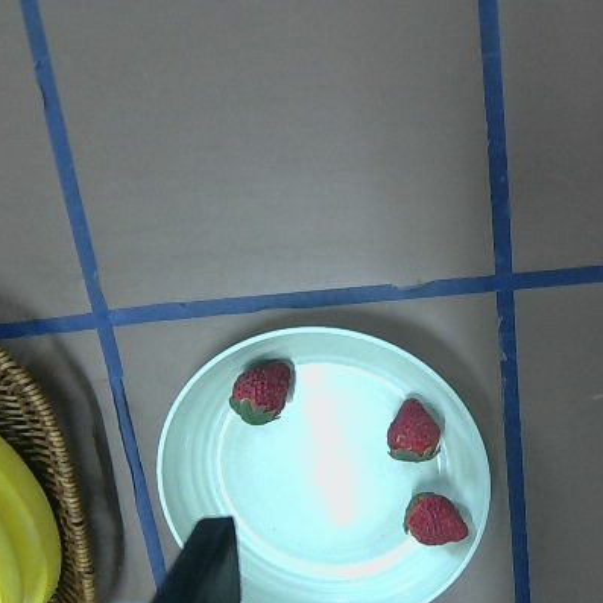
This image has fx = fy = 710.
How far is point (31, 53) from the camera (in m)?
0.382
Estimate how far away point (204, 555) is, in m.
0.126
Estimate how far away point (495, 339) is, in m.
0.409
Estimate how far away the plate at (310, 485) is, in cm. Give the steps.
True size ≈ 19.5 cm
Opposite edges: (208, 363), (444, 588)
Size in the image = √((444 − 208)² + (588 − 363)²) = 326 px
Depth = focal length × true size ÷ size in the image = 710 × 19.5 ÷ 326 = 42.5 cm
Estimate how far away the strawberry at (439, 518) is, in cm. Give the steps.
True size ≈ 3.4 cm
Opposite edges: (404, 518), (462, 518)
Size in the image = 462 − 404 = 58 px
Depth = focal length × true size ÷ size in the image = 710 × 3.4 ÷ 58 = 41.6 cm
